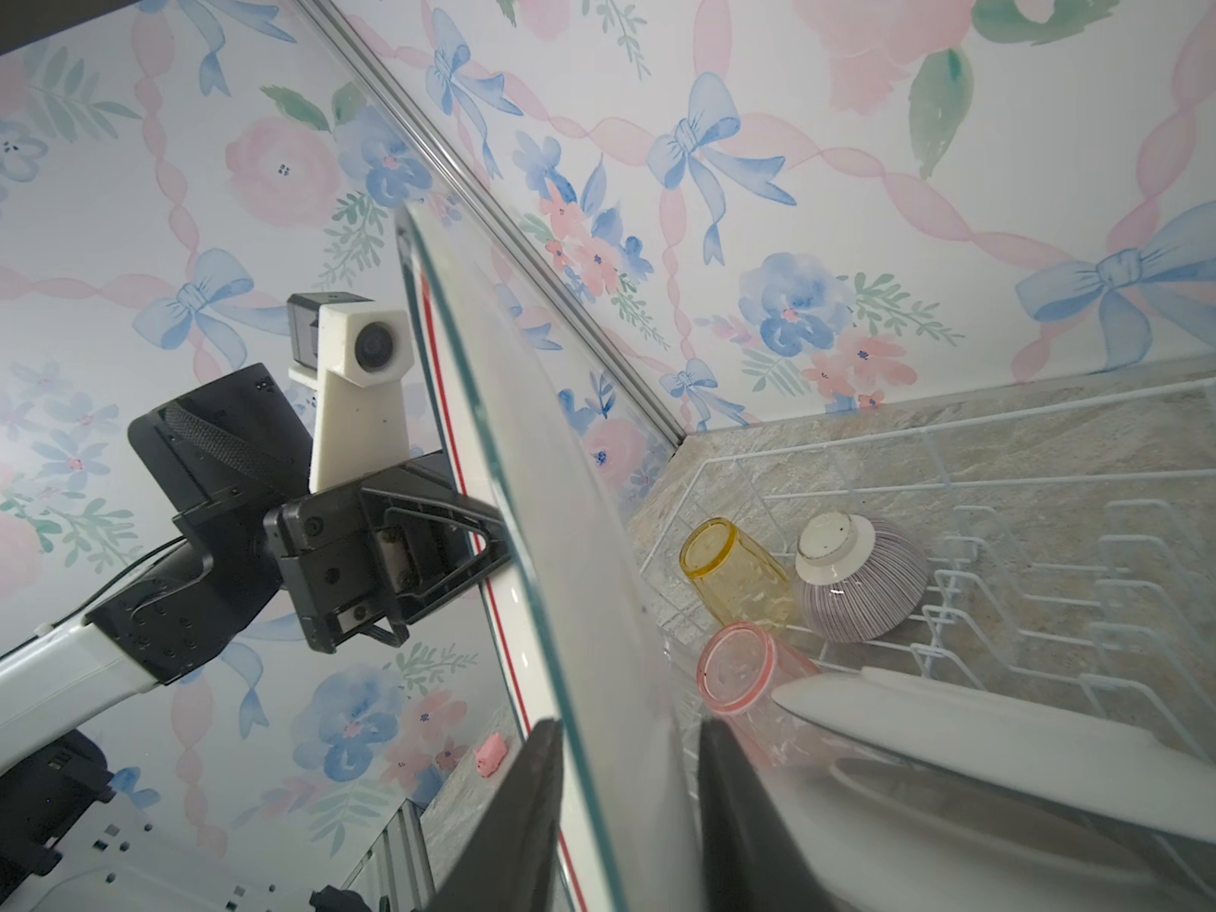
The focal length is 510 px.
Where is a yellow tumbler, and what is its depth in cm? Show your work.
Pixel: (731, 572)
Opposite edges: (709, 612), (768, 552)
Span in the image = √((768 - 709)² + (612 - 552)²) = 84 px
Real span ≈ 7.4 cm
Depth = focal length × real span / span in the image = 510 × 7.4 / 84 = 44.9 cm
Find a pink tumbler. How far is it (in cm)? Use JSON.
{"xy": [735, 667], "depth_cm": 35.3}
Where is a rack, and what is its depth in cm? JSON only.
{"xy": [1045, 473], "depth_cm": 41.7}
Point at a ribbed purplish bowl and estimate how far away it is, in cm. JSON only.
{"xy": [859, 580], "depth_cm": 39.1}
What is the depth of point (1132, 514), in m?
0.35
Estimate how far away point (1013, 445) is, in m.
0.46
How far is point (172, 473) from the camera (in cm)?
26.1
